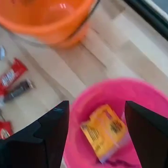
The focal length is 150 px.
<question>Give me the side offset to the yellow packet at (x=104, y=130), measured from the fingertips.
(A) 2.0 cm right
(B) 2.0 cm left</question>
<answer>A</answer>
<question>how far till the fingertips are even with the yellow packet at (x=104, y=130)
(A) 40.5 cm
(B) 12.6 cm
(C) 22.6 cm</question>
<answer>B</answer>
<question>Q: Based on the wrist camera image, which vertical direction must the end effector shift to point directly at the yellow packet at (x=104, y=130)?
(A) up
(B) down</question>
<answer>B</answer>
